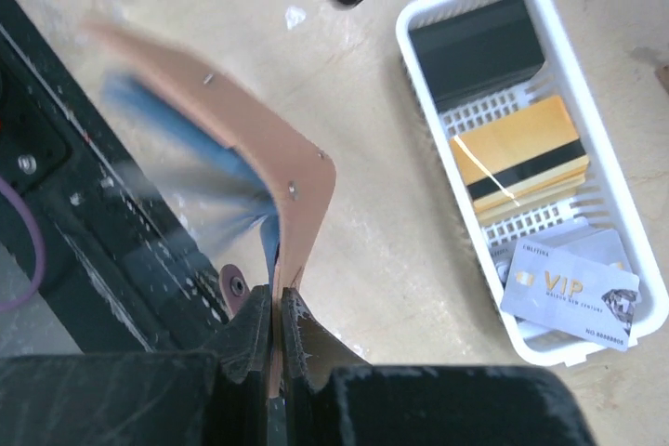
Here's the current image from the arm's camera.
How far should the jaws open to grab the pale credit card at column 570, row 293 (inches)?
roughly 2.1 inches
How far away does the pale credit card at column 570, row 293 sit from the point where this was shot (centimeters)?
roughly 27.4 centimeters
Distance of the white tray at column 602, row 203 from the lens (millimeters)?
roughly 285 millimeters
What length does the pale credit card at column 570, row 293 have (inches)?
roughly 3.4 inches
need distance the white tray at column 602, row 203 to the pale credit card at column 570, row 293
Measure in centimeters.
roughly 7.0 centimeters
